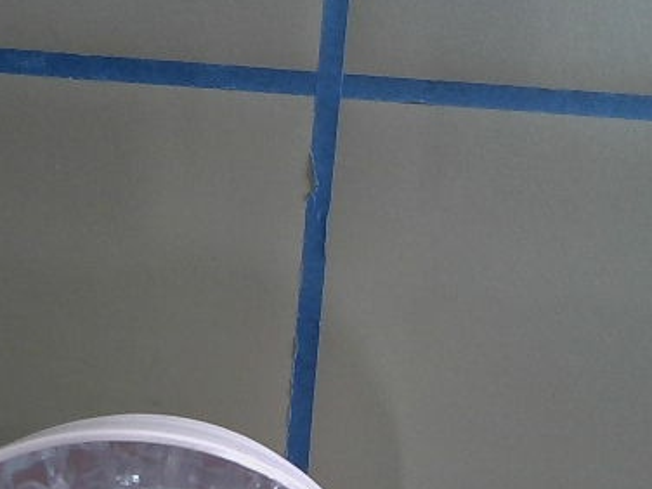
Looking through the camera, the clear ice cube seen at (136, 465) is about 11.5 inches away.
